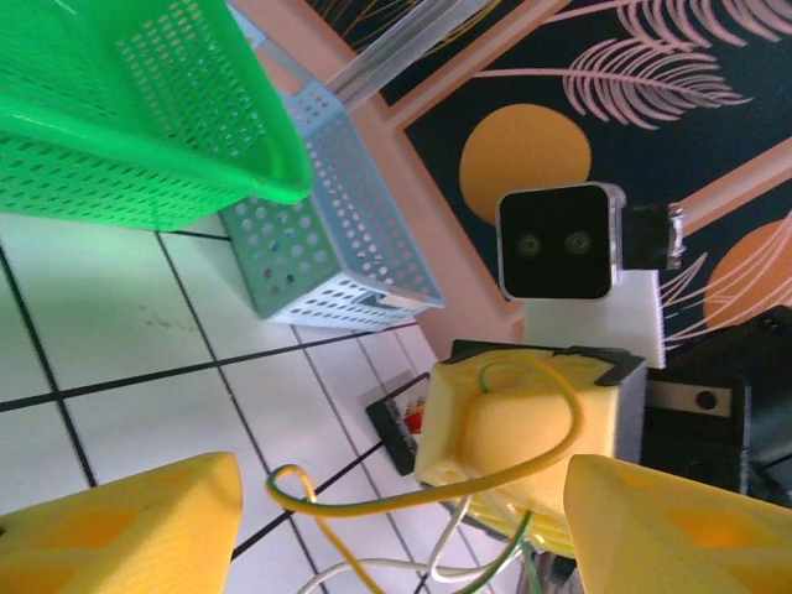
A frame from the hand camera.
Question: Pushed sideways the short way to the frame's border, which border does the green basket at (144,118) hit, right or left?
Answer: left

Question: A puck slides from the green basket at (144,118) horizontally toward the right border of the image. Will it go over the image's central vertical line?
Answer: yes

